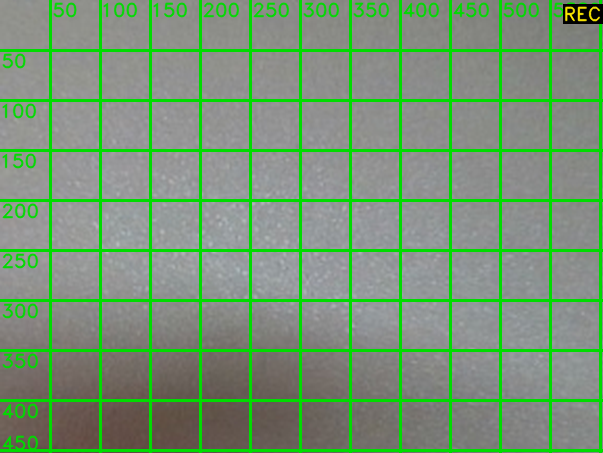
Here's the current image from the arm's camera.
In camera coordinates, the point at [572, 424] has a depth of 16 centimeters.
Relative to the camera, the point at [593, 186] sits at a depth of 17 centimeters.
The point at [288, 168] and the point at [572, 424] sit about 7 centimeters from each other.
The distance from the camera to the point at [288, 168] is 16 centimeters.
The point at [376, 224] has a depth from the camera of 16 centimeters.
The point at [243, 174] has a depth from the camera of 16 centimeters.
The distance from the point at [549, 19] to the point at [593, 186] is 3 centimeters.
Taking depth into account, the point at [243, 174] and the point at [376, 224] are 3 centimeters apart.
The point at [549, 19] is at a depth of 17 centimeters.
